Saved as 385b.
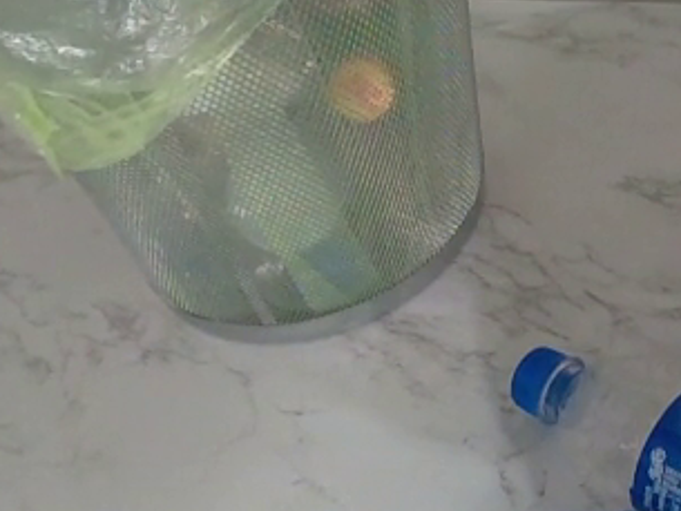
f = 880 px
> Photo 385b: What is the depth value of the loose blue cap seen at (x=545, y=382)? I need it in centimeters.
37.3 centimetres
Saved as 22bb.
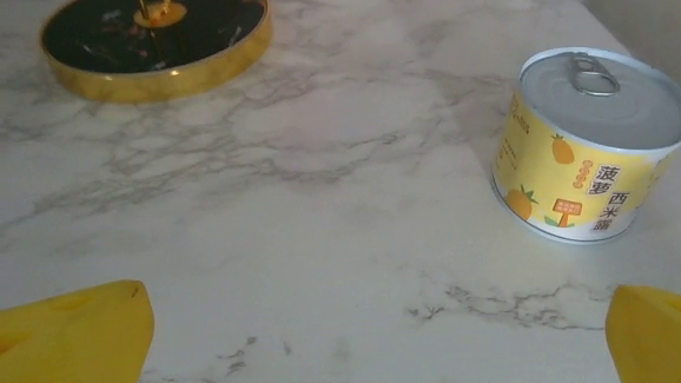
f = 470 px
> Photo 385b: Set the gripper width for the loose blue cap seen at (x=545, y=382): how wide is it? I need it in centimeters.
2.5 centimetres
